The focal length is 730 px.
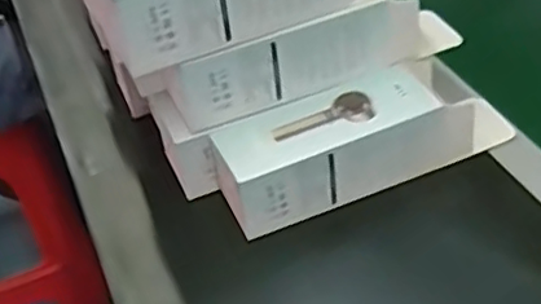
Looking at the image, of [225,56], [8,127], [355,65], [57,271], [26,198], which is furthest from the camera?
[57,271]

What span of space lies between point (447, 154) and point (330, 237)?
0.371ft

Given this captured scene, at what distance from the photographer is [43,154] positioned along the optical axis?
1121 millimetres

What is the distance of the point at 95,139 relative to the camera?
0.607 m

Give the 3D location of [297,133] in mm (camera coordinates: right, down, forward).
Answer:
(19, -13, 523)

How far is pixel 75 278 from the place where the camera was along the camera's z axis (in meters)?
1.356

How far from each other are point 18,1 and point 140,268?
17.76 inches

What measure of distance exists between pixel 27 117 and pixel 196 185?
2.011 feet

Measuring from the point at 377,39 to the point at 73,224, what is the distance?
0.850m

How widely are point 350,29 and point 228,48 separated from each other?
97mm

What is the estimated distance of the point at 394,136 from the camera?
524 mm

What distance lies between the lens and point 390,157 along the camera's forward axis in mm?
536

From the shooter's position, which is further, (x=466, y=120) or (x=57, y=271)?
(x=57, y=271)

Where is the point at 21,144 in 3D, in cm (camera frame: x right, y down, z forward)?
(-36.9, -1.1, 109.4)

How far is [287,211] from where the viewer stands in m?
0.522

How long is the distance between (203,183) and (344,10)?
164 millimetres

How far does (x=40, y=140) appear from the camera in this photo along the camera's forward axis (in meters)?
1.090

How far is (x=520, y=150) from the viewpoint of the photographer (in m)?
0.574

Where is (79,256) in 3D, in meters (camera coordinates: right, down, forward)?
(-0.342, 0.188, 1.321)

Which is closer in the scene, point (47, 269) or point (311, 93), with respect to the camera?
point (311, 93)

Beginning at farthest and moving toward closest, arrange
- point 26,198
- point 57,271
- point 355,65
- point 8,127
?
point 57,271
point 26,198
point 8,127
point 355,65

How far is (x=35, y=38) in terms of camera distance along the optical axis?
0.772m
